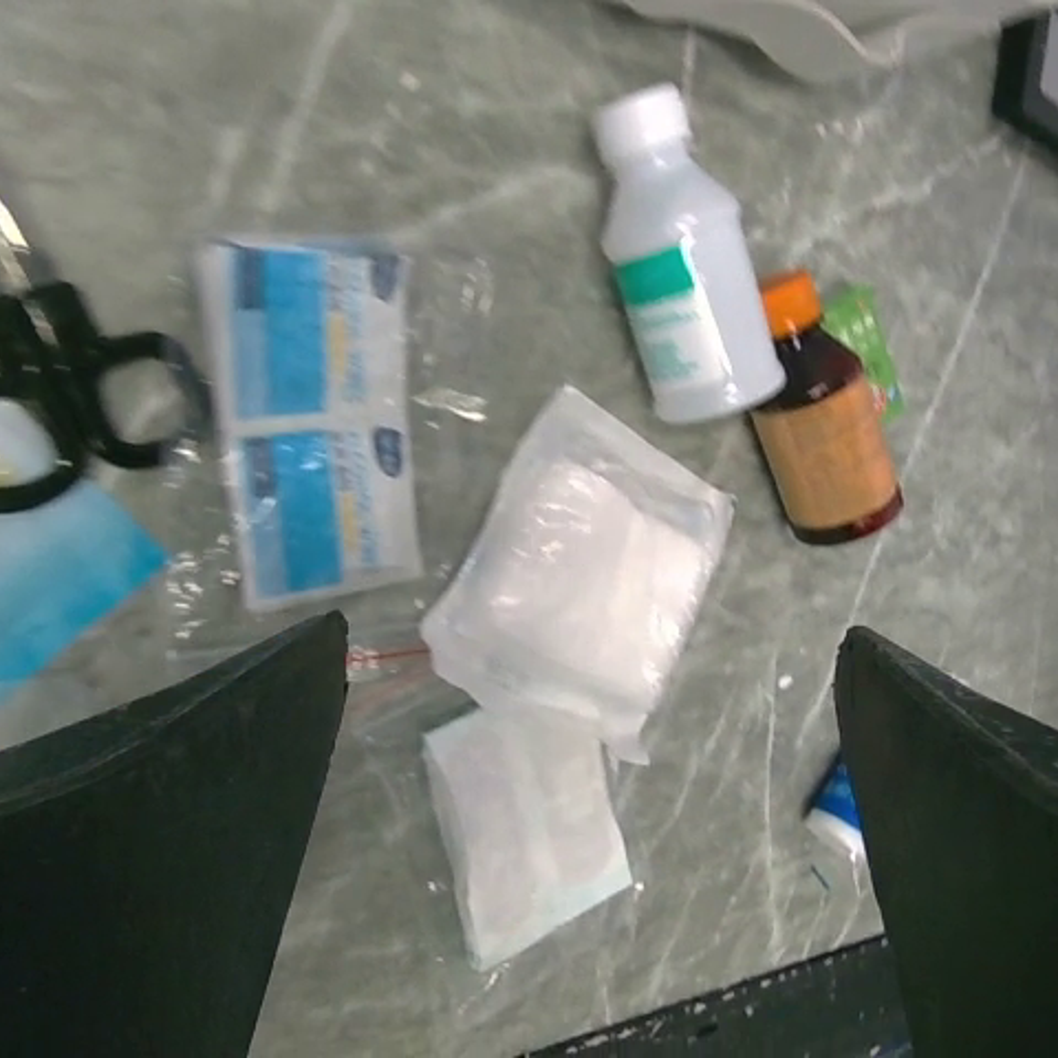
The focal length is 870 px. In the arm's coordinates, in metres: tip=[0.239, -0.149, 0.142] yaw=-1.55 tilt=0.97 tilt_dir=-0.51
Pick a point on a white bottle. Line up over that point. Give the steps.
White bottle: at (673, 241)
Going straight down, the gripper lands at: (351, 563)
Gap right in the picture ≈ 0.088 m
Gap up in the picture ≈ 0.097 m
Picture right, in the arm's axes = (cos(yaw), sin(yaw)) = (cos(-1.55), sin(-1.55)) = (0.021, -1.000)
Picture up, in the arm's axes = (-sin(yaw), cos(yaw)) = (1.000, 0.021)
Move = gap right × picture right + gap up × picture up = 0.088 × (0.021, -1.000) + 0.097 × (1.000, 0.021) = (0.099, -0.086) m
Goal = tip + move = (0.239, -0.149) + (0.099, -0.086) = (0.338, -0.235) m
Distance to move = √(0.099² + (-0.086)²) = 0.131 m
Lined up before the move (within 0.02 m)? 0.131 ≥ 0.02, so no
